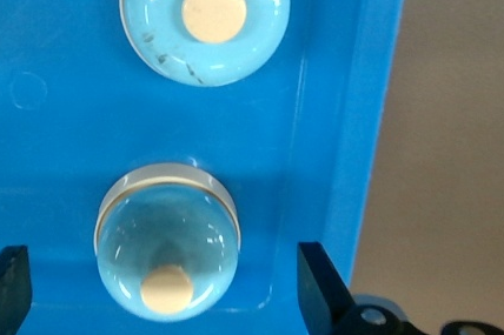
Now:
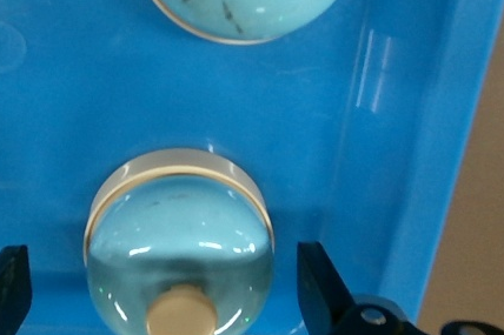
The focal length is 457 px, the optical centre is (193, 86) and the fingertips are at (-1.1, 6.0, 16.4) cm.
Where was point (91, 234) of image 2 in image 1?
[99, 229]
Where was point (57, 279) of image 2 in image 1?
[73, 266]
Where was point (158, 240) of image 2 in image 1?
[150, 233]
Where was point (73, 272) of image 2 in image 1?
[87, 259]
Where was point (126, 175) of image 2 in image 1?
[126, 184]
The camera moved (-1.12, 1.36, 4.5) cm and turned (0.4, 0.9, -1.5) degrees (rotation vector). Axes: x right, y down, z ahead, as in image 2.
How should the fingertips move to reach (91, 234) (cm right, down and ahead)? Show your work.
In image 1: (99, 229)
Lens distortion: small
Corrected for the turn = (99, 229) rotated by (-0.4, -0.9, 1.5) degrees = (87, 230)
Parallax in x = 87 - 91 = -4 px, too small to triangulate
Depth by eye ≈ 14.4 cm
Right of the camera = (x - centre x) * depth / focal length = (91 - 193) * 14.4 / 457 = -3.2 cm
Down from the camera = (y - centre y) * depth / focal length = (234 - 86) * 14.4 / 457 = 4.7 cm
From the fingertips = (right, down, depth) - fingertips = (-3.2, 4.7, 14.4) - (-1.1, 6.0, 16.4) = (-2.1, -1.3, -2.0) cm
Between the fingers? maybe
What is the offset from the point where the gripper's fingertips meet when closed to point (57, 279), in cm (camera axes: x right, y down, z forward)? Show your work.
In image 1: (73, 266)
Lens distortion: small
Corrected for the turn = (73, 266) rotated by (-0.4, -0.9, 1.5) degrees = (60, 267)
Parallax in y = 267 - 279 = -12 px
Pixels from centre = 267 - 86 = 181 px
Depth = (focal length * move down - pixels from centre * move ahead) / parallax = (457 * 1.36 - 181 * 4.5) / (-12) = (621.52 - 814.5) / (-12) = -192.98 / (-12) = 16.1 cm
Right of the camera = (x - centre x) * depth / focal length = (57 - 193) * 16.1 / 457 = -4.8 cm
Down from the camera = (y - centre y) * depth / focal length = (279 - 86) * 16.1 / 457 = 6.8 cm
From the fingertips = (right, down, depth) - fingertips = (-4.8, 6.8, 16.1) - (-1.1, 6.0, 16.4) = (-3.7, 0.8, -0.3) cm
Between the fingers? maybe
